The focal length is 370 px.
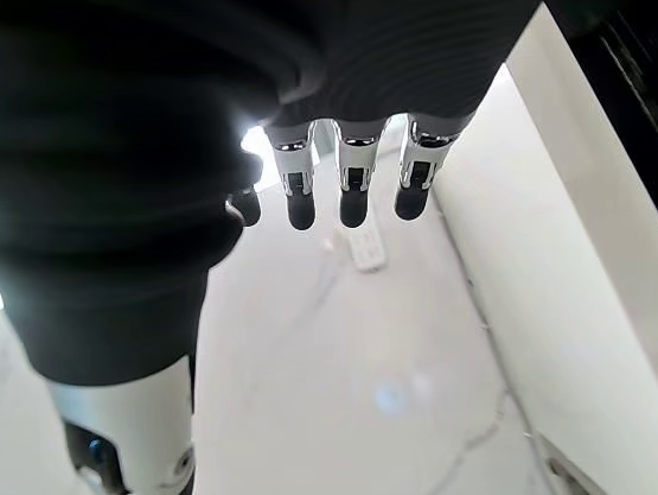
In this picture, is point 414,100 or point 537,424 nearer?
point 414,100

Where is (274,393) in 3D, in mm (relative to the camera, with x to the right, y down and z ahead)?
(-120, 322, 797)

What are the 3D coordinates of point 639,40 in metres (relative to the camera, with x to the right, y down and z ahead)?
(0.247, -0.163, 0.317)

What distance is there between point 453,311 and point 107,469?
2.515 ft

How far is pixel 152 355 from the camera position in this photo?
0.193 feet

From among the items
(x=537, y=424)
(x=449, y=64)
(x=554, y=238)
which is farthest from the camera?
(x=537, y=424)

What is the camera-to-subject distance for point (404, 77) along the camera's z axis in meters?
0.084

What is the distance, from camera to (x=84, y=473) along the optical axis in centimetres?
6.6

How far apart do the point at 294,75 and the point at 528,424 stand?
2.642ft

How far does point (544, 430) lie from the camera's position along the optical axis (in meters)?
0.589

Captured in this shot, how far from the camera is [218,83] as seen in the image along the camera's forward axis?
0.168 feet

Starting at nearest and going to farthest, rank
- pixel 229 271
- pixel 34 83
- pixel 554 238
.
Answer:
pixel 34 83
pixel 554 238
pixel 229 271

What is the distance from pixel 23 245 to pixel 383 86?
73 millimetres

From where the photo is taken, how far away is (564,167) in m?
0.280

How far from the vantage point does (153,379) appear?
60mm

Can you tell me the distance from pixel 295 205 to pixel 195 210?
0.146 m

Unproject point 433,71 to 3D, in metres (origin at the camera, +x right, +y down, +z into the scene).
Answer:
(0.022, -0.037, 0.083)

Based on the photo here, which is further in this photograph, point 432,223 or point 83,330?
point 432,223

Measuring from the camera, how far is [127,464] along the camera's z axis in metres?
0.064

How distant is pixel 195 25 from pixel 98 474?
0.074 meters

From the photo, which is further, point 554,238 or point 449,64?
point 554,238

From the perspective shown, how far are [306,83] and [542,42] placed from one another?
30.1 centimetres

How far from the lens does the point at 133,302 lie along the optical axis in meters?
0.052
